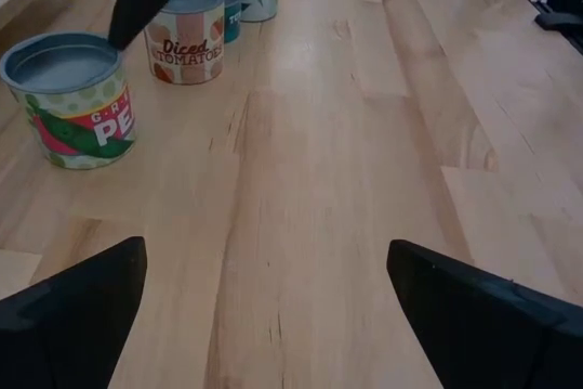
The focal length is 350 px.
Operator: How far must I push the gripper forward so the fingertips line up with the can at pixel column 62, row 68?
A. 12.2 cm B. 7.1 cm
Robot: A
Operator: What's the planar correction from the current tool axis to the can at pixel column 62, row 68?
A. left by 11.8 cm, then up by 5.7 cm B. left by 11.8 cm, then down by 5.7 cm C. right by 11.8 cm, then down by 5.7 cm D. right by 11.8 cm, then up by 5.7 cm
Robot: A
